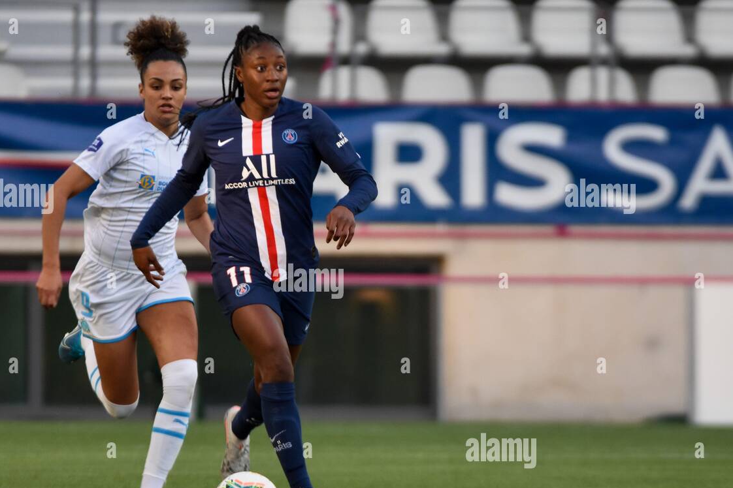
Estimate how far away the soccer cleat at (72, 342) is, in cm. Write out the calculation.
Edges: (74, 327), (74, 362)
Physical size ≈ 19.1 cm
Apparent size = 362 − 327 = 35 px
Focal length ≈ 1440 px
Depth = focal length × physical size / apparent size = 1440 × 19.1 / 35 = 785.8 cm
